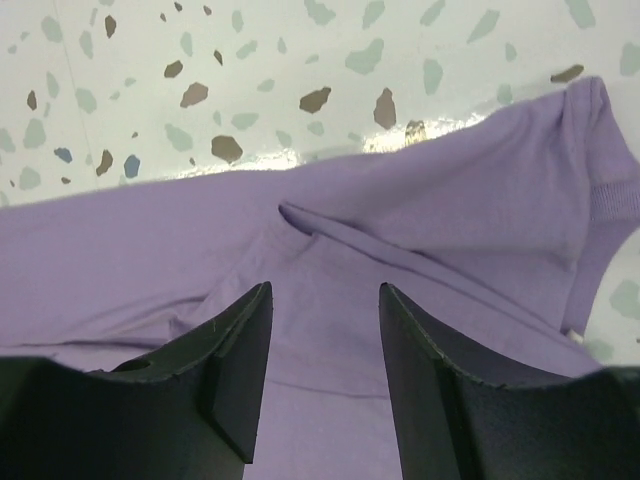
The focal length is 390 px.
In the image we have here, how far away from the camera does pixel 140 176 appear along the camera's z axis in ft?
0.843

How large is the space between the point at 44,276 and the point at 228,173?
0.178 m

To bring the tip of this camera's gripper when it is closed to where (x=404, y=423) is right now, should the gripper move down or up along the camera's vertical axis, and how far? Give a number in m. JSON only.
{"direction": "down", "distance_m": 0.028}

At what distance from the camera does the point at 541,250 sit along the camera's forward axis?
19.0 cm

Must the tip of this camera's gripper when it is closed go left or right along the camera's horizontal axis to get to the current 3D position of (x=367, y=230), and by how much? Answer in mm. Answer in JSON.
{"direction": "right", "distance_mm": 22}

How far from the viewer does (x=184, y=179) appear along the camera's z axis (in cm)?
24.8

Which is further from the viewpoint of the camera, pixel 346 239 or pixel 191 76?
pixel 191 76

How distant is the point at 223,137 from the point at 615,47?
205mm

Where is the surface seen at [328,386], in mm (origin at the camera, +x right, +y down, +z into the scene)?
(0, 89, 248)

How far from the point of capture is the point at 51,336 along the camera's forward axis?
30.2cm

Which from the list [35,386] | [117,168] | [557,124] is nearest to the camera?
[35,386]

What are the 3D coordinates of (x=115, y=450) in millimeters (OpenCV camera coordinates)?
(-26, 25, 47)

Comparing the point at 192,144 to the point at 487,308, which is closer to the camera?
the point at 487,308

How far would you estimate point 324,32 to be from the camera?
211 mm

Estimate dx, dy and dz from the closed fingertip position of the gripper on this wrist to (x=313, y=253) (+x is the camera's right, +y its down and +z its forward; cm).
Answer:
(-0.7, -1.4, 6.9)

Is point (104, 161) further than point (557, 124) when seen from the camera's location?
Yes

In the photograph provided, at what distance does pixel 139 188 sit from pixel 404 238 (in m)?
0.175

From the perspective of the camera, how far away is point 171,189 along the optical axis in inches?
9.89

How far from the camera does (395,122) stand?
210 mm

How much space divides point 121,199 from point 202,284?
0.080 metres

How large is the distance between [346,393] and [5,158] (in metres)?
0.295

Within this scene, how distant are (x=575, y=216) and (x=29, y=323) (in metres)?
0.379

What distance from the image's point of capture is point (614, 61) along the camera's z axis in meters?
0.180

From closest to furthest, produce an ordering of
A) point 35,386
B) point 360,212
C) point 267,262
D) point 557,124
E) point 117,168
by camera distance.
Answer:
1. point 35,386
2. point 557,124
3. point 360,212
4. point 267,262
5. point 117,168

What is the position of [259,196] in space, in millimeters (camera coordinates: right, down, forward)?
(-39, -29, 227)

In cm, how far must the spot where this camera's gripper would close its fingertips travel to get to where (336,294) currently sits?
7.5

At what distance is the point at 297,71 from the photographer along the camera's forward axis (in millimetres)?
218
